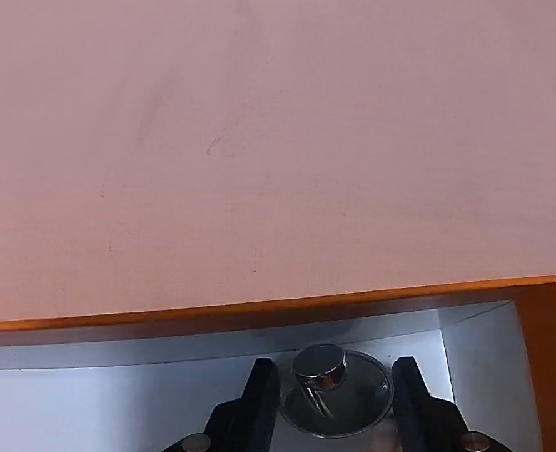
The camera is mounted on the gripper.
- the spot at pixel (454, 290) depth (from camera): 7.6cm
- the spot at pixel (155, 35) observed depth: 18.4cm
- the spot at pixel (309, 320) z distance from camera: 8.5cm
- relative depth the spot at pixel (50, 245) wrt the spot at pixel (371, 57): -5.4cm
